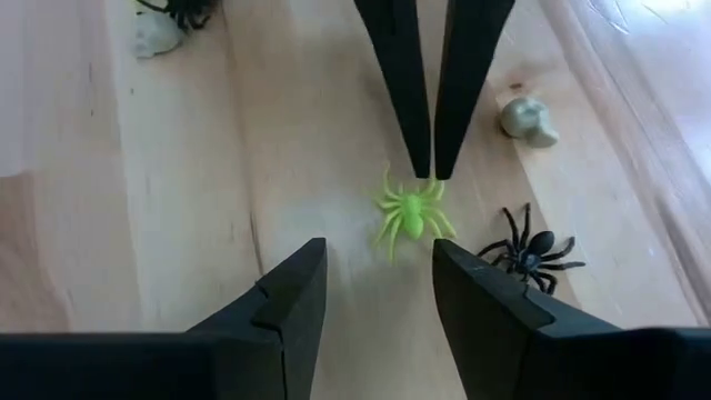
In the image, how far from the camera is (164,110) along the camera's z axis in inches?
5.10

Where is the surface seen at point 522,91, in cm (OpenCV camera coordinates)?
(6.2, -3.9, 13.0)

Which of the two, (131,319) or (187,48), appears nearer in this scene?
(131,319)

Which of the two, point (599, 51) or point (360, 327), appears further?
point (599, 51)

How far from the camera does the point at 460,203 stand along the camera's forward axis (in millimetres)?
120

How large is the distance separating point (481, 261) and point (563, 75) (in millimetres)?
87

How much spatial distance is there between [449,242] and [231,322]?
6.5 centimetres

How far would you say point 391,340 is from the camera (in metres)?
0.109

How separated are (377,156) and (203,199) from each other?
6.0 centimetres

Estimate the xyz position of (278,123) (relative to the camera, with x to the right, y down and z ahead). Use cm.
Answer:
(-2.6, -2.6, 12.8)

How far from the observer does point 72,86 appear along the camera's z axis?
133 millimetres

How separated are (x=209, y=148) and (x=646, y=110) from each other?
0.155m

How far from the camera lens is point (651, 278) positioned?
0.371 ft

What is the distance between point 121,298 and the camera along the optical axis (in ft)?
0.372

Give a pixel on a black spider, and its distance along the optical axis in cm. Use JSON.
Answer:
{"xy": [531, 250], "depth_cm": 11.3}

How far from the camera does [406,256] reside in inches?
4.56

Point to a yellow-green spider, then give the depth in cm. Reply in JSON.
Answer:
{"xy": [410, 213], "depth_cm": 11.9}

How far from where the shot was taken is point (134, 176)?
0.124 metres
